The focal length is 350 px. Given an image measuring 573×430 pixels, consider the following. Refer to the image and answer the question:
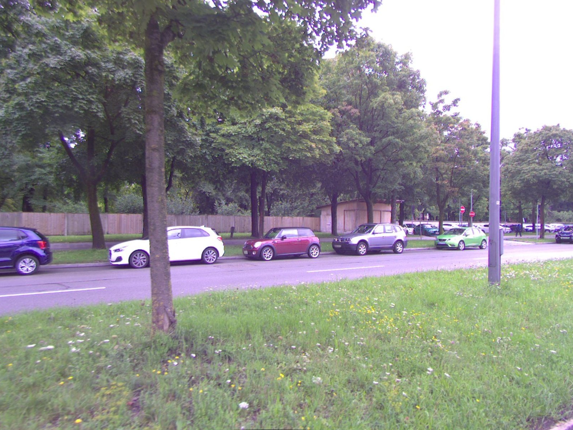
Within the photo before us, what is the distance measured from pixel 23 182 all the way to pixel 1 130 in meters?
25.4

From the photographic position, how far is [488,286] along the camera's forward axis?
629cm

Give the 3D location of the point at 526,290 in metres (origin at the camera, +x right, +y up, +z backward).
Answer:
(4.21, -1.27, -6.30)

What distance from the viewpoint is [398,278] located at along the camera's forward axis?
797cm

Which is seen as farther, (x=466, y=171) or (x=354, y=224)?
(x=354, y=224)

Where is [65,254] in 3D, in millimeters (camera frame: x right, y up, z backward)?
(-8731, -1520, -13662)

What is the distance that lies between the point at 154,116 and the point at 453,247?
72.3 ft

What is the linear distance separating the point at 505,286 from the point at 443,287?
3.26 feet

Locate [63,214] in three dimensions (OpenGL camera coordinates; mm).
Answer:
(-18649, 16, -28880)

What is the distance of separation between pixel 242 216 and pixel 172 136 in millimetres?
25416

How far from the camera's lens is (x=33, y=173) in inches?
1131

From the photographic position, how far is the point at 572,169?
1442 inches

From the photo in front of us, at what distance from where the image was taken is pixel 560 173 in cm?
3346

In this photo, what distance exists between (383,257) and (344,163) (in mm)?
10325

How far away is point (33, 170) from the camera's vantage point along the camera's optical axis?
29041 millimetres

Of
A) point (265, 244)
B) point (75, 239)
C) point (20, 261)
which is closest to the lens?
point (20, 261)

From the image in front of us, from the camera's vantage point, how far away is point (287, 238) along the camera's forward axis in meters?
15.8

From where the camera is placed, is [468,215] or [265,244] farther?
[468,215]

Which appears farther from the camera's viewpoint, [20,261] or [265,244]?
[265,244]

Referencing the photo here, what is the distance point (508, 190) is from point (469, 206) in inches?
262

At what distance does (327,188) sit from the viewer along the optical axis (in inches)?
1185

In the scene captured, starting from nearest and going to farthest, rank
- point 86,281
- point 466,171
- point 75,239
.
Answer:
point 86,281 → point 75,239 → point 466,171

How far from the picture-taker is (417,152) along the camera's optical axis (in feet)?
72.3
